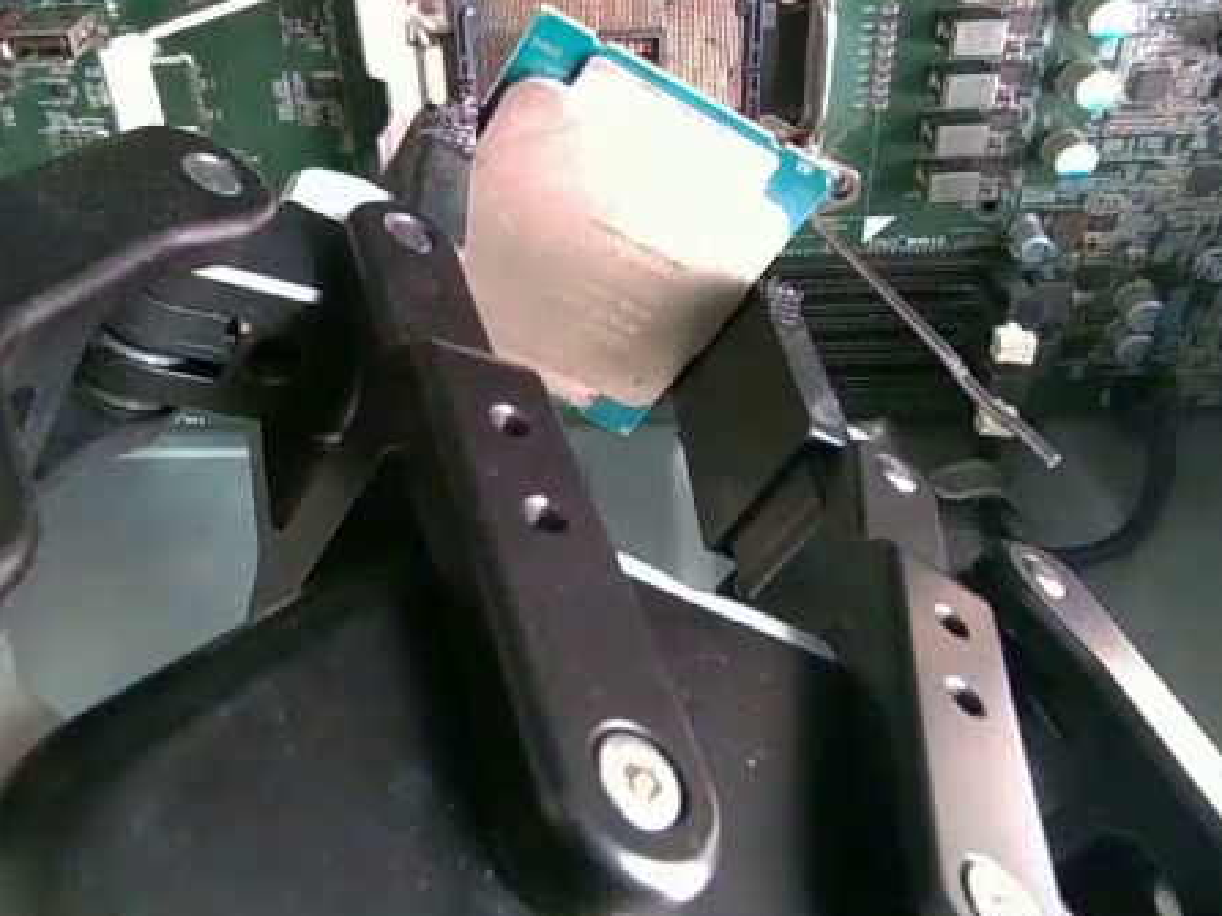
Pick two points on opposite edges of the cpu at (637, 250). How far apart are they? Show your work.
Real span: about 4.3 cm
Endpoints: (473, 155), (735, 306)
Apparent span = sqrt((735 - 473)^2 + (306 - 155)^2) = 302 px
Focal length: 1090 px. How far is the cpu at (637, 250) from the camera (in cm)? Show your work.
Distance from the camera = focal length * real span / apparent span = 1090 * 4.3 / 302 = 15.5 cm
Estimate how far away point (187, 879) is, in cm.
5.2
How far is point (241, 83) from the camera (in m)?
0.221
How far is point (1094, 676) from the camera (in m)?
0.101
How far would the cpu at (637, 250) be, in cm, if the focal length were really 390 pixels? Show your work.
Distance from the camera = focal length * real span / apparent span = 390 * 4.3 / 302 = 5.6 cm
